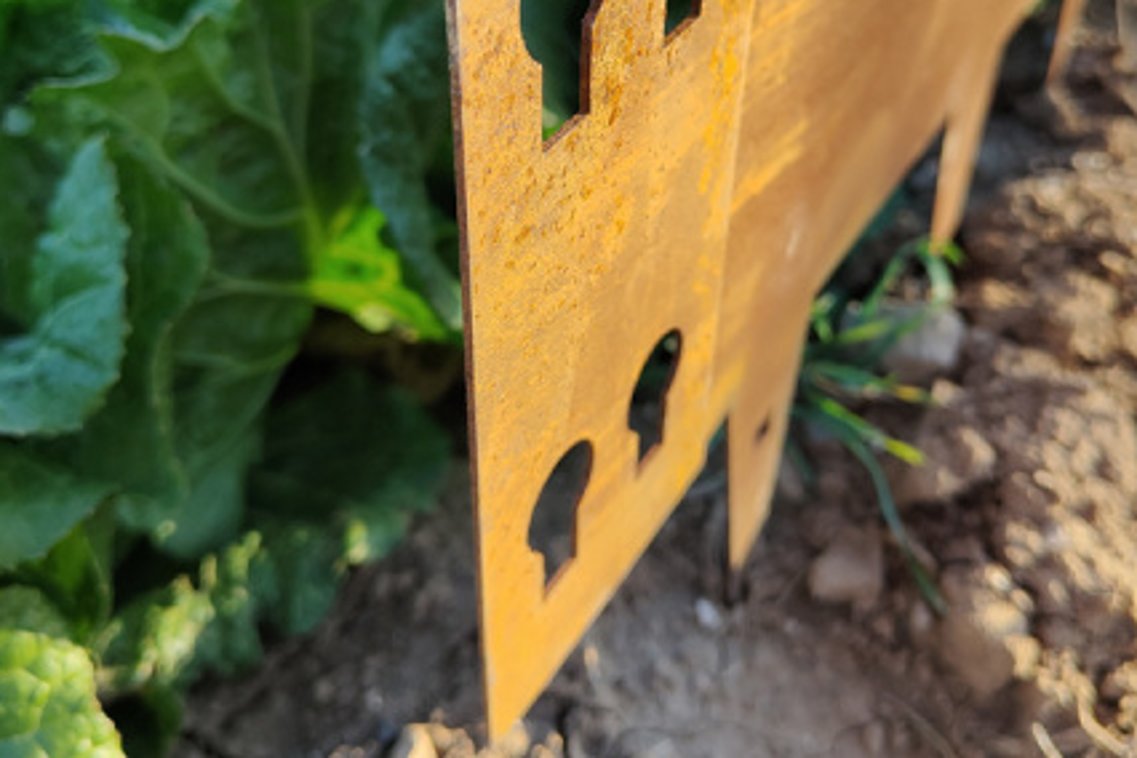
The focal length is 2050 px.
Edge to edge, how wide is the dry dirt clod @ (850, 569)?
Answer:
2.2 cm
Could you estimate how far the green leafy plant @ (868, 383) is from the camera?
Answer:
Approximately 52.3 cm.
